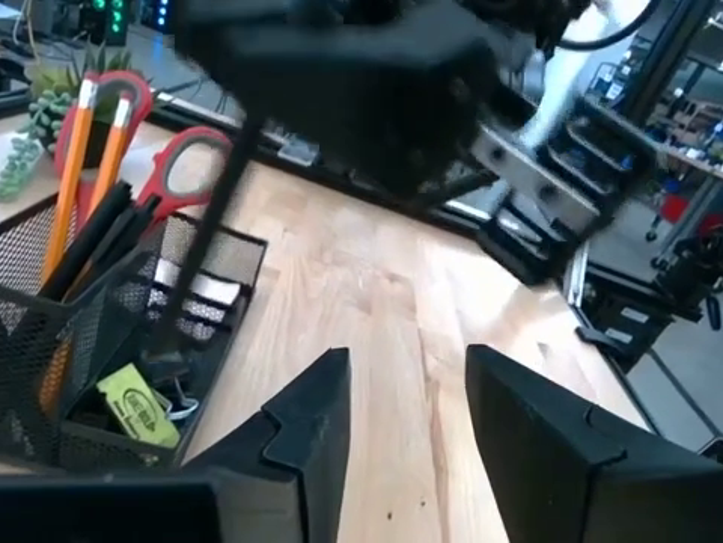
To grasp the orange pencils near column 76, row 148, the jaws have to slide left.
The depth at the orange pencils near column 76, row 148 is 23.2 centimetres.
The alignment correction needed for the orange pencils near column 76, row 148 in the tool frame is 14.6 centimetres to the left and 3.4 centimetres up.
